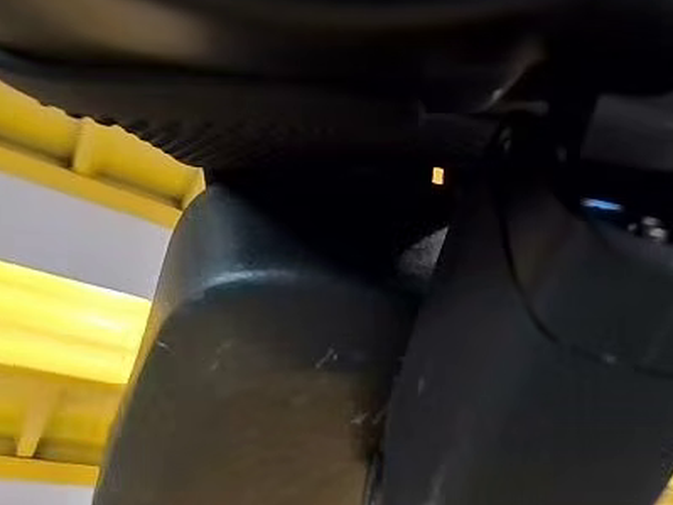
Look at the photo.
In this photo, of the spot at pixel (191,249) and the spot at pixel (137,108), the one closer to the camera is the spot at pixel (137,108).
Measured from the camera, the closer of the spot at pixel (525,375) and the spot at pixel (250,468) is the spot at pixel (525,375).
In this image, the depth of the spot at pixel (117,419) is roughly 9.9 centimetres.
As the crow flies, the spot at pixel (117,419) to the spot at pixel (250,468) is 2.7 centimetres.
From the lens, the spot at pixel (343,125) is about 6.6 centimetres away.
